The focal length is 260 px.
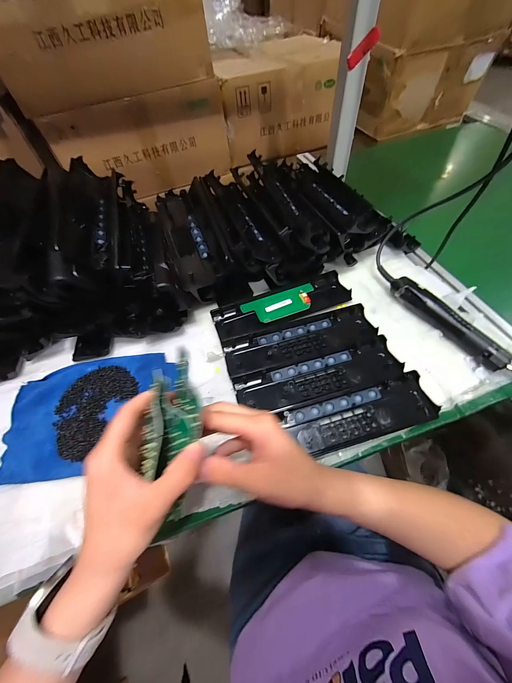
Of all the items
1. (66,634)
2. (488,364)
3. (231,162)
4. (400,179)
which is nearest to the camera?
(66,634)

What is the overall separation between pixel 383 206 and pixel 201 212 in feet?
2.248

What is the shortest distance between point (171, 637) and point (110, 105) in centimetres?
158.0

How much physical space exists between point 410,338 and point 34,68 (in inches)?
42.15

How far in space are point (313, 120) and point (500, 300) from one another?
120.9cm

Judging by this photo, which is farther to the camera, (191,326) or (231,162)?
(231,162)

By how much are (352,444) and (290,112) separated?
1.145 m

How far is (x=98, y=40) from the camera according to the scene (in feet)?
2.212

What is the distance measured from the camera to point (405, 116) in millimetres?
1127

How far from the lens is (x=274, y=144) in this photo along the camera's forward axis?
102.9cm

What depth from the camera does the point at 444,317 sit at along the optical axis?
16.22 inches

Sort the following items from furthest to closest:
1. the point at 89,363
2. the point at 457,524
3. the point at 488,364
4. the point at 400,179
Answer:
the point at 400,179, the point at 89,363, the point at 488,364, the point at 457,524

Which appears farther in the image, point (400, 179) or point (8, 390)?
point (400, 179)

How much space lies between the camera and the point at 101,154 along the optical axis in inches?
33.24

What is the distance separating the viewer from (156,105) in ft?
2.598

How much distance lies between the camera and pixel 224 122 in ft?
3.004

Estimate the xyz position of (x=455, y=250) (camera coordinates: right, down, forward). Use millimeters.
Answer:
(1022, -466, 1357)

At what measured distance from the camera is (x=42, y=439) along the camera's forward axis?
371 mm

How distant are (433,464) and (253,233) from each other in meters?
0.873

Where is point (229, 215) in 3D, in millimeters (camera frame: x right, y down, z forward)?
(-44, -215, 450)

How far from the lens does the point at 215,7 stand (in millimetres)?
1067

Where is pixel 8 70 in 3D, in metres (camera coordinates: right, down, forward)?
(-0.602, -0.659, 0.644)

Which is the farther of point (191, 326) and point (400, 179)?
point (400, 179)
